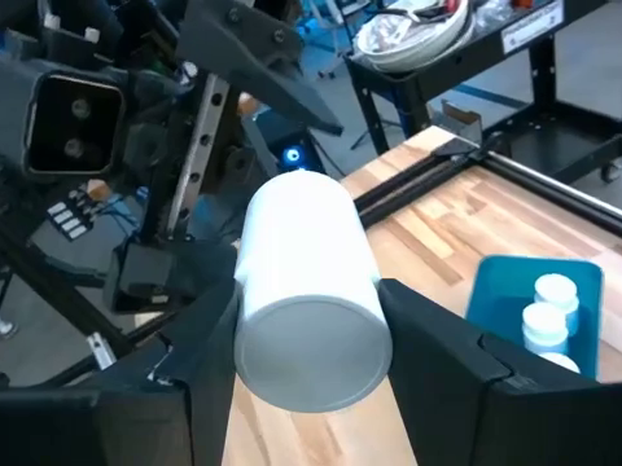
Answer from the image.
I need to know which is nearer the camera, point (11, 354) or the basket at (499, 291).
The basket at (499, 291)
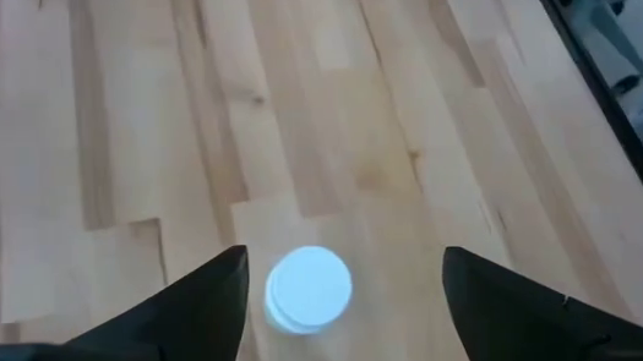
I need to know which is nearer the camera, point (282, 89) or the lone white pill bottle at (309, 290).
The lone white pill bottle at (309, 290)
